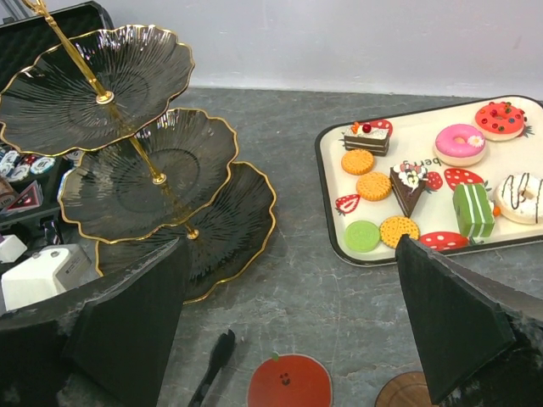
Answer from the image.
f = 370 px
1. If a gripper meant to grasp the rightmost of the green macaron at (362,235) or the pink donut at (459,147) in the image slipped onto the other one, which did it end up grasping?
the green macaron
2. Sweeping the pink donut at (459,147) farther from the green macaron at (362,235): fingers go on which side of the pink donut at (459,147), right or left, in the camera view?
left
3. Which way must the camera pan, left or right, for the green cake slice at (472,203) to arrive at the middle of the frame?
right
